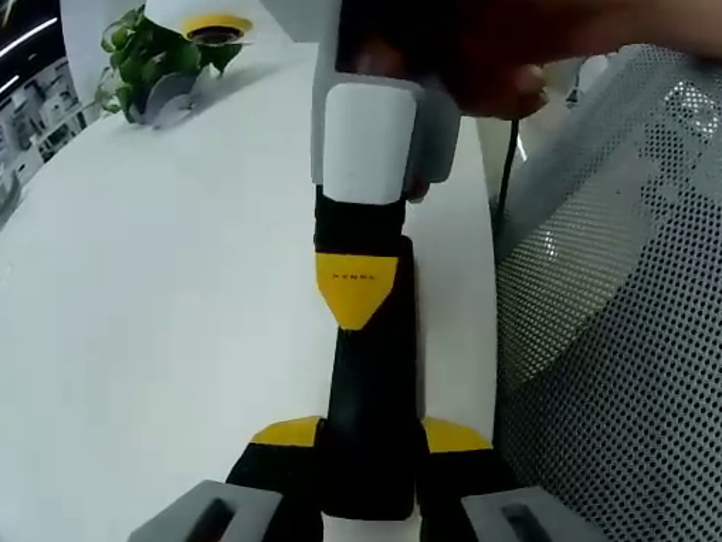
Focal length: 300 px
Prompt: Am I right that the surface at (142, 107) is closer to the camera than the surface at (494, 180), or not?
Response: Nope.

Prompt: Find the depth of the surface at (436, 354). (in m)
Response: 0.146 m.

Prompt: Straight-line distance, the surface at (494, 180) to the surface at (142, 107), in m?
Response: 0.602 m.

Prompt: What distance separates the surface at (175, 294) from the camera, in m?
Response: 0.174 m.

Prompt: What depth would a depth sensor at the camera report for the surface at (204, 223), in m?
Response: 0.218 m.

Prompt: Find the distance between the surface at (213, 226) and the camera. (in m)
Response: 0.214 m.

